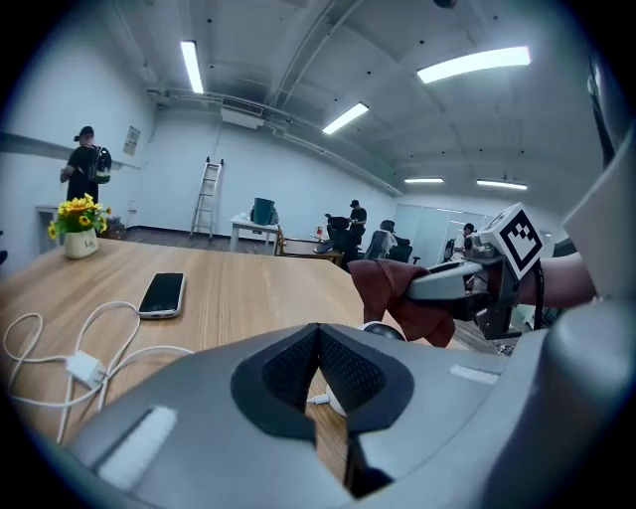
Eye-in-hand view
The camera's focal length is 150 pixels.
The point at column 248, row 164 is how far from the camera? A rough figure will do.

3.2 m

How much distance separates the camera from the point at column 301, row 224? A rough figure will do.

4.2 m

So how far away from us is the point at column 397, row 188 in this picture? A rough figure will do.

5.3 m

how far away is the point at column 430, row 148 from the camera in this shot
A rough figure will do.

3.2 m

The point at column 385, row 201 farther than the point at column 347, row 259 by? A rough figure will do.

3.9 m

Not the pixel distance, the real one: how far is the point at column 397, row 188 from the point at column 430, row 148? A rough figure will do.

2.2 m

Camera-to-point at column 373, row 275 range? A rough figure will do.

0.2 m

Let me check the distance from the point at column 347, row 259 to the point at column 385, row 201. A rough figure will do.

5.1 m

